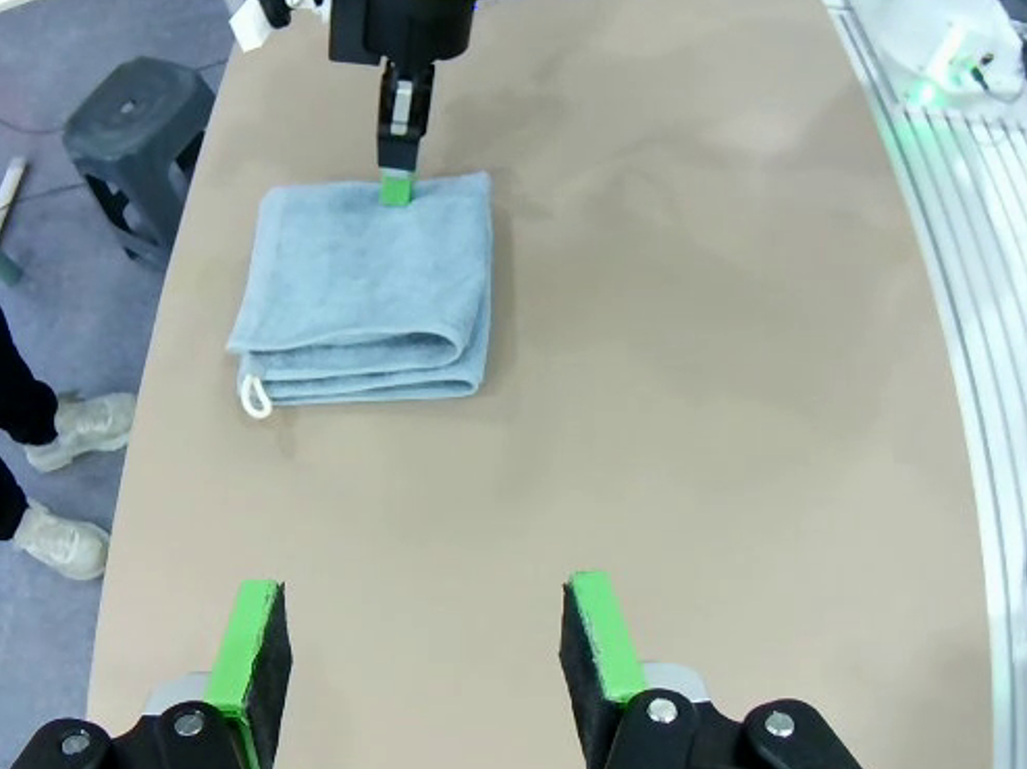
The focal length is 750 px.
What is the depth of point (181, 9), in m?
2.140
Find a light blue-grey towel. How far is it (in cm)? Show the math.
Position in the image: (371, 294)
Edge pixels: (243, 302), (490, 287)
Span in pixels = √((490 − 243)² + (302 − 287)²) = 247 px
True span ≈ 17.7 cm
Distance = focal length × true span ÷ span in pixels = 750 × 17.7 ÷ 247 = 53.7 cm
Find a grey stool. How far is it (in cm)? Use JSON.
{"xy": [134, 136], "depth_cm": 130.7}
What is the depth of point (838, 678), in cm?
38.7
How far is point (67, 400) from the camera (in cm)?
151.7
